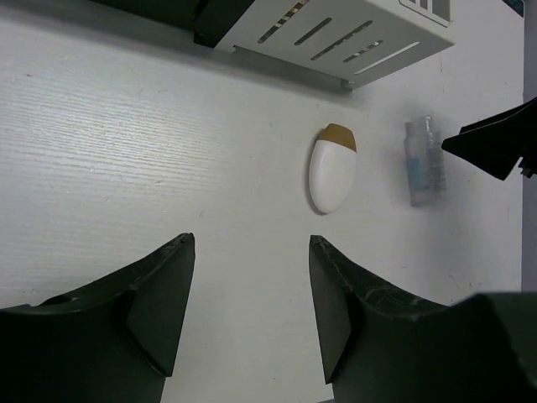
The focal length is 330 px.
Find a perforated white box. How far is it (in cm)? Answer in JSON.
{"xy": [355, 41], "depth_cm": 29.9}
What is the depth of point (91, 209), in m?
0.264
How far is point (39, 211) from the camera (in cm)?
24.6
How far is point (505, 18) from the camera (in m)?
0.620
